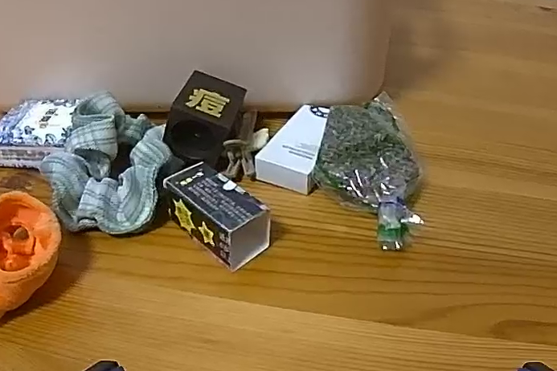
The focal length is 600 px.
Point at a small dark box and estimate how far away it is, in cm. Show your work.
Location: (205, 112)
Endpoints: (170, 107), (235, 132)
Size in the image = √((235 - 170)² + (132 - 107)²) = 70 px
Physical size ≈ 3.6 cm
Depth = focal length · physical size / size in the image = 600 · 3.6 / 70 = 30.9 cm
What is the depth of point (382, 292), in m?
0.261
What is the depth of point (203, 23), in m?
0.307
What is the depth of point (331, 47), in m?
0.318
